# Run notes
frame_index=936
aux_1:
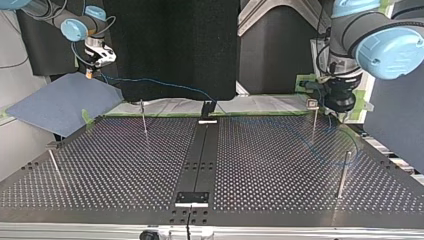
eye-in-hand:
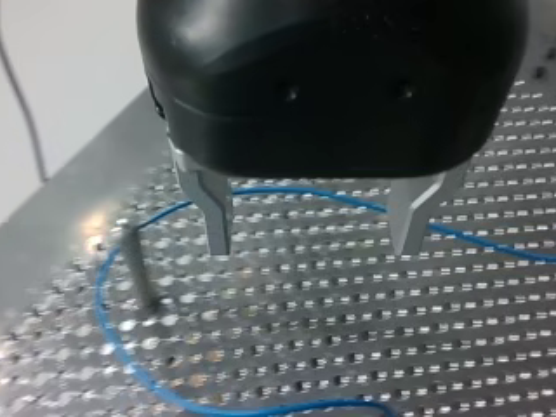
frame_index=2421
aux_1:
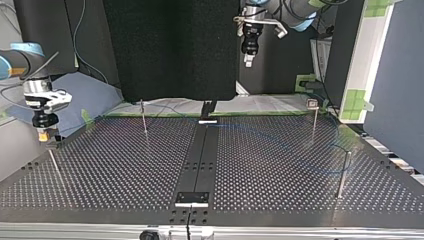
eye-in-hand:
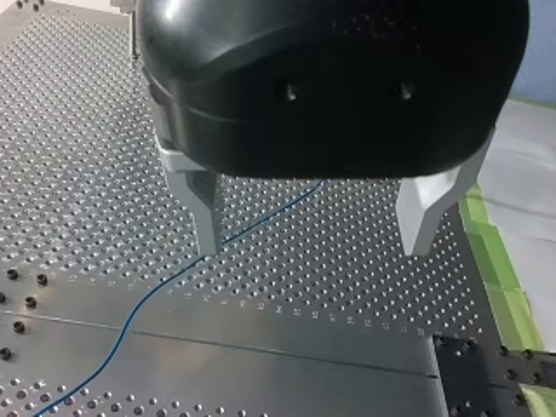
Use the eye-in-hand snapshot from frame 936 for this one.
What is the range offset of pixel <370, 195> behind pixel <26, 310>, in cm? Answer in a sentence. Behind pixel <26, 310>, at a greater camera distance, sits pixel <370, 195>, by 7.8 centimetres.
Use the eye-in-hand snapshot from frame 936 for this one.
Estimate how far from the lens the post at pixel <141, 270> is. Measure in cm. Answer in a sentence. The z-distance from the camera to the post at pixel <141, 270> is 28.9 centimetres.
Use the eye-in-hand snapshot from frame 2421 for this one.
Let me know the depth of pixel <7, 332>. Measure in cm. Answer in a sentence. The distance from the camera to pixel <7, 332> is 48.7 centimetres.
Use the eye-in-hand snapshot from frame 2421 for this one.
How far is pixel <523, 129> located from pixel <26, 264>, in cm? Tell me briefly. Straight-line distance, pixel <523, 129> to pixel <26, 264>: 89.2 centimetres.
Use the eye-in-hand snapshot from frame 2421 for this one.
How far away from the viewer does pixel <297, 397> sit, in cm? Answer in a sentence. Pixel <297, 397> appears at a camera distance of 49.4 centimetres.
